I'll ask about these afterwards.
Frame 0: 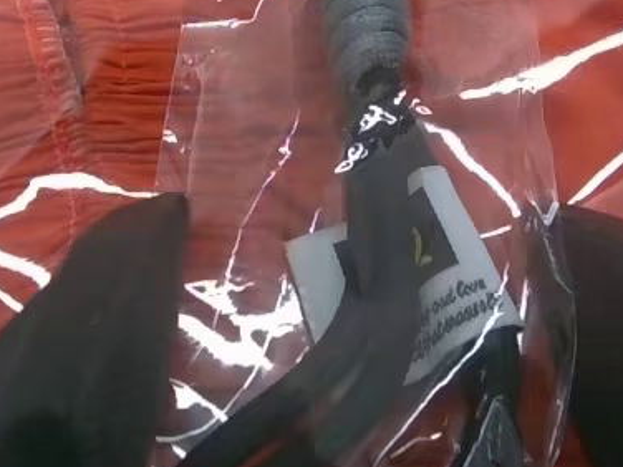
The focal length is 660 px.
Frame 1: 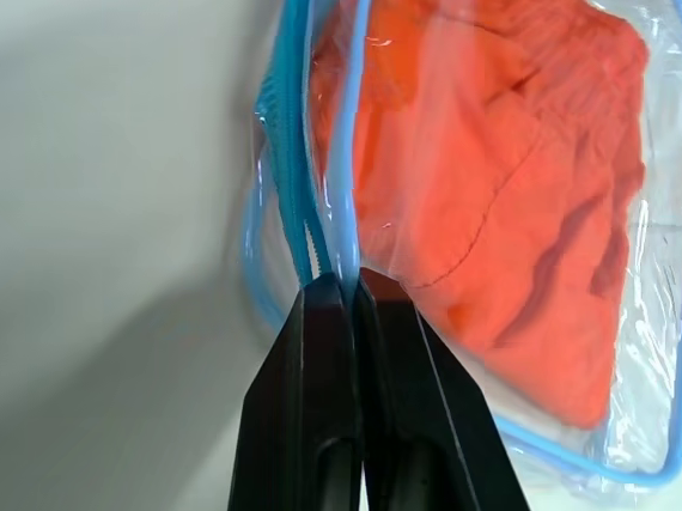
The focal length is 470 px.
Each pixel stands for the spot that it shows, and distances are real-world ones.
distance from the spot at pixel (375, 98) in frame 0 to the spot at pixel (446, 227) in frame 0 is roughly 23mm
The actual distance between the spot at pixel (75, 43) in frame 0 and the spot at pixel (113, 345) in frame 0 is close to 70mm.
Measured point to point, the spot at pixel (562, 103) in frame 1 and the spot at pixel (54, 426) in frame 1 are 197mm apart.
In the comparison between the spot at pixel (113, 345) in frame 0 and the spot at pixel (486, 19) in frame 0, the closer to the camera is the spot at pixel (113, 345) in frame 0.
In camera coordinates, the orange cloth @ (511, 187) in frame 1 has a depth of 167mm.
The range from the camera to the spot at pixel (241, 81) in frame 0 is 110mm.
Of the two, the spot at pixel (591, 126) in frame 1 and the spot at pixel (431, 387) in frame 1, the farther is the spot at pixel (591, 126) in frame 1.
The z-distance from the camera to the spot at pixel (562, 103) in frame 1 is 188mm.
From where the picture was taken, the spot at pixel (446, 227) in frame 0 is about 86mm away.
